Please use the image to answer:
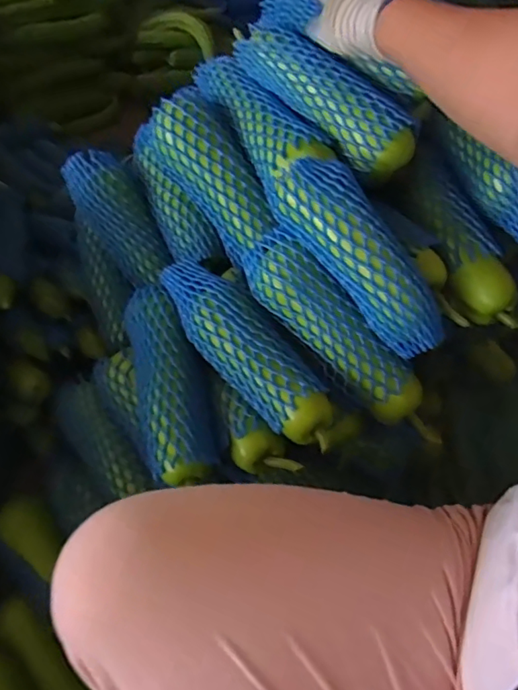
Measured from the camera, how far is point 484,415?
2.621 feet

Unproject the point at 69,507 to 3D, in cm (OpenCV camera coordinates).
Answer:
(-23.3, 20.1, 66.7)

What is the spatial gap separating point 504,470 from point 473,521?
0.392 metres

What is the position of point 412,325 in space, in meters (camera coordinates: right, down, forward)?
(0.151, -0.019, 0.521)

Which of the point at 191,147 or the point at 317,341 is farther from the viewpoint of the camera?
the point at 191,147

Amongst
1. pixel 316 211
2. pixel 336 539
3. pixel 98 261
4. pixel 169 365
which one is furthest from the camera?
pixel 98 261

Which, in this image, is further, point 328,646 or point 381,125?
point 381,125

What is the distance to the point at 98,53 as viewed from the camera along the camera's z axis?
127.6 cm

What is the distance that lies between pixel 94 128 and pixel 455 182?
0.894m

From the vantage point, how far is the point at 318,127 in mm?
598

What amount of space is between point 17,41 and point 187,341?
1002mm

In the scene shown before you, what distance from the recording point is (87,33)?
1.253 metres

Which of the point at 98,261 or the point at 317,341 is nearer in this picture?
the point at 317,341

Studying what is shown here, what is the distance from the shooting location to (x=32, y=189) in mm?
902

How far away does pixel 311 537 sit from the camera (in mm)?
415

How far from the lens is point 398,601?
0.380 meters

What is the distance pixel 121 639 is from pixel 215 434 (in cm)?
24.6

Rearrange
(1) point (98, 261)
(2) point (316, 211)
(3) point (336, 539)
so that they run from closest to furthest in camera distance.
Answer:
(3) point (336, 539), (2) point (316, 211), (1) point (98, 261)

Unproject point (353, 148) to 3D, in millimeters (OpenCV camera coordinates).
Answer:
(101, -209, 576)

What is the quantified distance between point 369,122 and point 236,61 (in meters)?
0.199

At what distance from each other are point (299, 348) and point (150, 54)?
1.050 m

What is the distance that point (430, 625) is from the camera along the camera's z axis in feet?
1.227

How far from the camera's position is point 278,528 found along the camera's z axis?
41.5 centimetres
